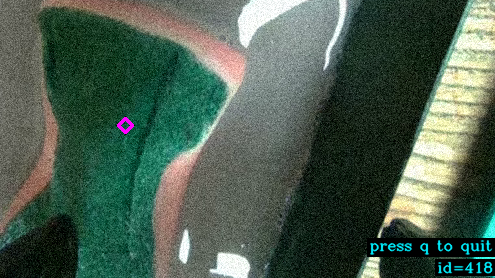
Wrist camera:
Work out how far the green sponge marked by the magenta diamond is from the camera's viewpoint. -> 10.0 cm.
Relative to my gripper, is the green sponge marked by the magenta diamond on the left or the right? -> Left.
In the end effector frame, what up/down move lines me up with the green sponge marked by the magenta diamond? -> Up: 2.0 cm.
